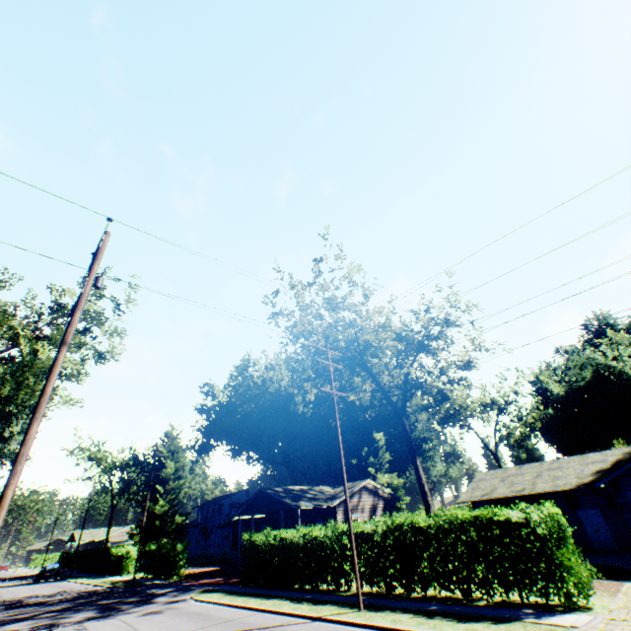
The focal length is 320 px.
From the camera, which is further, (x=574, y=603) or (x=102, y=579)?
(x=102, y=579)

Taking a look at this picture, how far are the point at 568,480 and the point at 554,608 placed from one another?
48.8ft

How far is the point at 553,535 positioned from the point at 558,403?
46302 millimetres

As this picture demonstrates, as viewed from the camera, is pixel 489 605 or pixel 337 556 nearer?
pixel 489 605

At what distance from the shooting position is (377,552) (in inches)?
599

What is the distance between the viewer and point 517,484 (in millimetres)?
24422

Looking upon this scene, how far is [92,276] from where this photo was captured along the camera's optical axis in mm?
9781

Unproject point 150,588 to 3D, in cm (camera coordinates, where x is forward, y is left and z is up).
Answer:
(2470, 1293, -2135)

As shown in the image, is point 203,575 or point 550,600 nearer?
point 550,600

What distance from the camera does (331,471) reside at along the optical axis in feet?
190

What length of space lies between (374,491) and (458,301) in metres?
24.5

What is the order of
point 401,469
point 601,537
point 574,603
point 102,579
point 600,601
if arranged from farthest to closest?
point 401,469
point 102,579
point 601,537
point 600,601
point 574,603

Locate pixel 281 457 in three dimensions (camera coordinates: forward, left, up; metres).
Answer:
(66.62, 7.18, -30.09)

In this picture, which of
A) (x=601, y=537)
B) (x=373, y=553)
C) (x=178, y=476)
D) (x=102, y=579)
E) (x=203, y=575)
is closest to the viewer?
(x=373, y=553)

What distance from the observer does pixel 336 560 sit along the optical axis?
54.1 ft

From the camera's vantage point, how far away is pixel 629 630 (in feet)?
26.9

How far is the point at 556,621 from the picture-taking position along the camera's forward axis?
920 centimetres

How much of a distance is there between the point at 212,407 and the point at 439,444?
5086cm

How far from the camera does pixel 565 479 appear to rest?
72.9 ft

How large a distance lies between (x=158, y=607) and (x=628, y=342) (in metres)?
65.0

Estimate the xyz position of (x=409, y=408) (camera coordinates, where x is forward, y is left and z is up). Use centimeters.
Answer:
(6334, -1890, -1871)

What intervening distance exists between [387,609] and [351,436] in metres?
46.6

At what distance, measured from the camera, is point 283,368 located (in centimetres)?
6328
